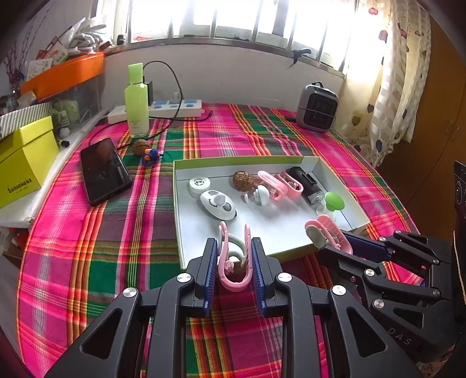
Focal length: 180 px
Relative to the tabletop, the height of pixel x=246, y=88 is 4.1 cm.
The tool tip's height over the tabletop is 5.5 cm.
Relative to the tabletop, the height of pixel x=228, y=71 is 9.6 cm.
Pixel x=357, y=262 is 8.1 cm above the tabletop.
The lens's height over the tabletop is 17.3 cm.
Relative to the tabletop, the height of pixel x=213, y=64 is 11.9 cm.
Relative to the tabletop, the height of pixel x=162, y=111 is 1.8 cm.
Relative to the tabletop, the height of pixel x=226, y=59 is 14.3 cm.
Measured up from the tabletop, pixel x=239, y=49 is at 18.2 cm.
